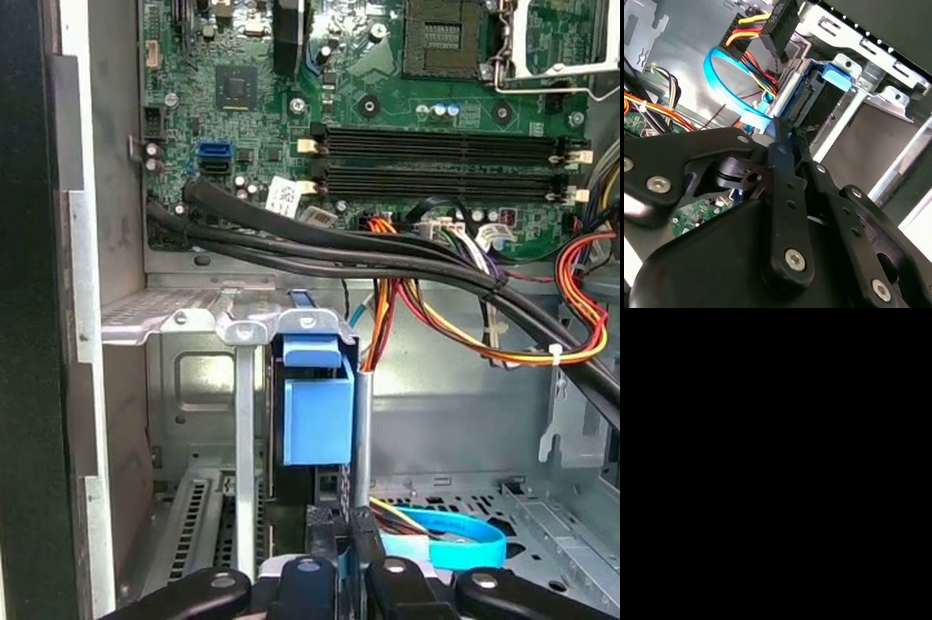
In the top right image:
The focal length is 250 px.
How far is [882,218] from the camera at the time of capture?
0.353 feet

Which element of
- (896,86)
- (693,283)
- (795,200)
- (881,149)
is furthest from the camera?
(881,149)

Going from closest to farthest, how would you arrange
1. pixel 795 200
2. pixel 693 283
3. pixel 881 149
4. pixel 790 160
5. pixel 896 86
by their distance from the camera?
pixel 693 283
pixel 795 200
pixel 790 160
pixel 896 86
pixel 881 149

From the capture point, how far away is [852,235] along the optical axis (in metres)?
0.082

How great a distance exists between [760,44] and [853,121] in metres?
0.136

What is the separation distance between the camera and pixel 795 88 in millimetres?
159

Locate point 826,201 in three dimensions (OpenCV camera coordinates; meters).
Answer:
(0.019, 0.018, 0.098)

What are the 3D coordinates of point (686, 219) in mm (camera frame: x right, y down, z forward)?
(-124, 88, 337)

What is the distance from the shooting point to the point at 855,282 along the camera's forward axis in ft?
0.221

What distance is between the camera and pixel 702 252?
0.061 metres

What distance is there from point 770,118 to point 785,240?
9.8cm

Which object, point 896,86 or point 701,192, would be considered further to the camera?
point 896,86

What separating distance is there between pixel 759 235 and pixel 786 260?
0.014m

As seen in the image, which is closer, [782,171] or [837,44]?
[782,171]

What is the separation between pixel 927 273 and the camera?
85mm

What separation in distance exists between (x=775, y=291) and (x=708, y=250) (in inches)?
0.75

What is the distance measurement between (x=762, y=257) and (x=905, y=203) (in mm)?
124

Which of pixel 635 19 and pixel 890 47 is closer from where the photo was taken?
pixel 890 47

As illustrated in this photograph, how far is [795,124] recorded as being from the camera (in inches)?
6.42

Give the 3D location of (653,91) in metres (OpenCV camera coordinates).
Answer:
(-0.146, -0.073, 0.290)

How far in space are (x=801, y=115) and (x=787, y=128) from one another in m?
0.020

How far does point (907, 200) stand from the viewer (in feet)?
0.521

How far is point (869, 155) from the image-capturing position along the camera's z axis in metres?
0.227
